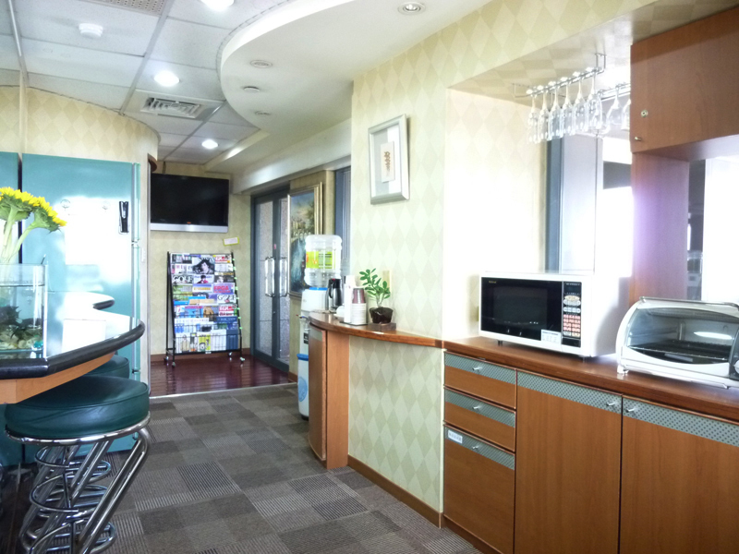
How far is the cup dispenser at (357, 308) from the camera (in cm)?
299.4
